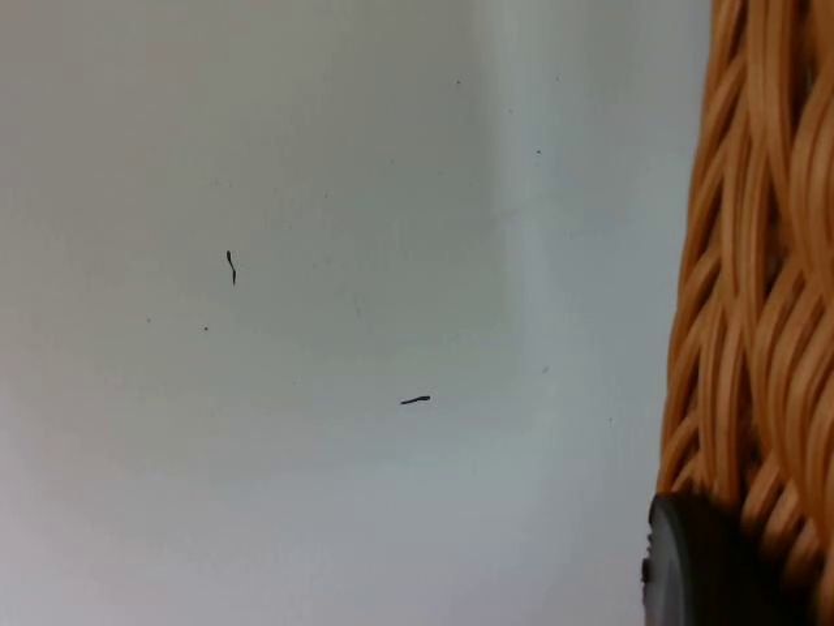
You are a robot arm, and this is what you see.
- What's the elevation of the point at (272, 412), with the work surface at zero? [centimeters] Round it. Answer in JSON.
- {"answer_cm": 0}
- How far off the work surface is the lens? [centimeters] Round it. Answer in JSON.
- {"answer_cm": 33}
